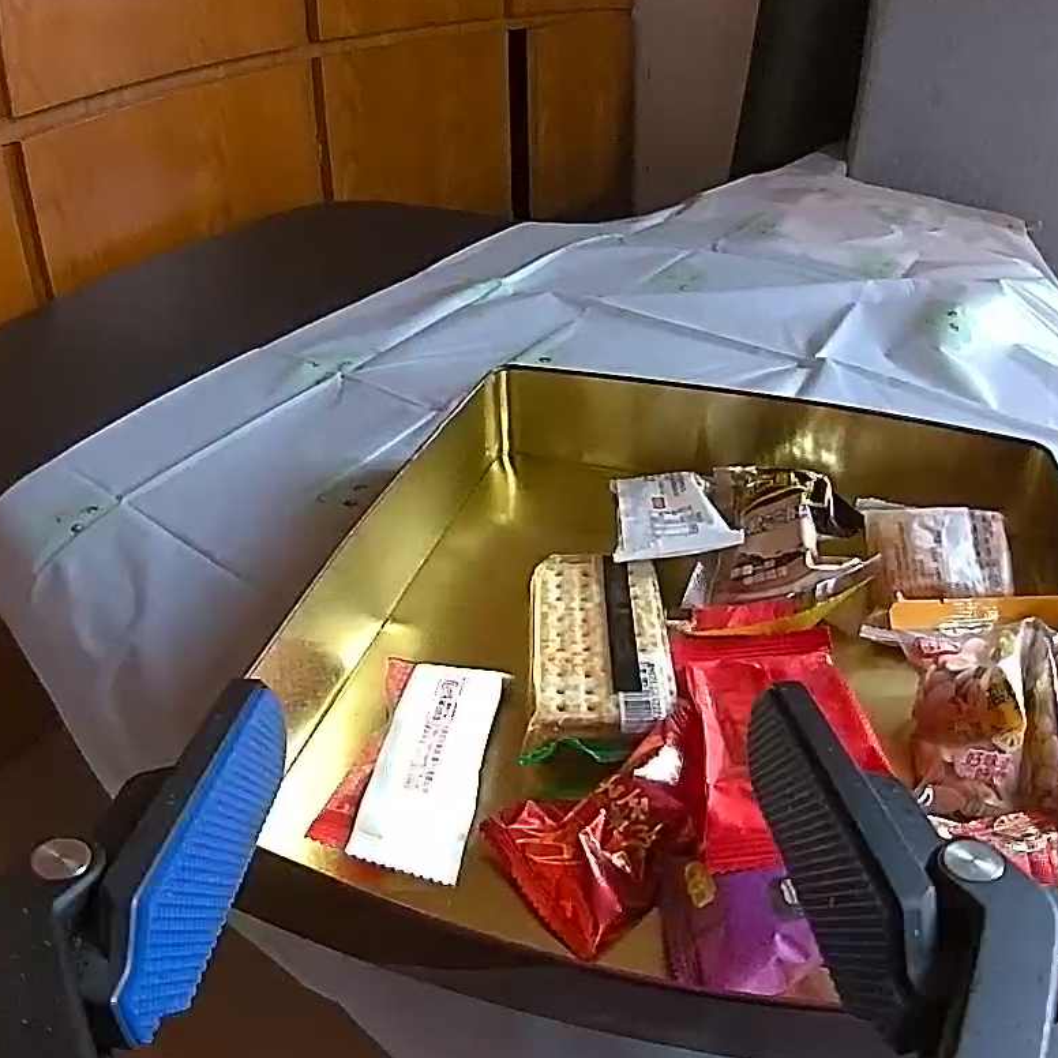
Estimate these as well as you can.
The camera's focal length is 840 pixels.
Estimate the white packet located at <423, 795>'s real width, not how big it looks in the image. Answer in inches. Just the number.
1.3
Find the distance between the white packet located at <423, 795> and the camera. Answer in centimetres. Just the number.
24.0
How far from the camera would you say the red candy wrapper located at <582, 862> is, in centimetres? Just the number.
21.3
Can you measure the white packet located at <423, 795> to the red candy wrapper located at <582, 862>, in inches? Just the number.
2.2
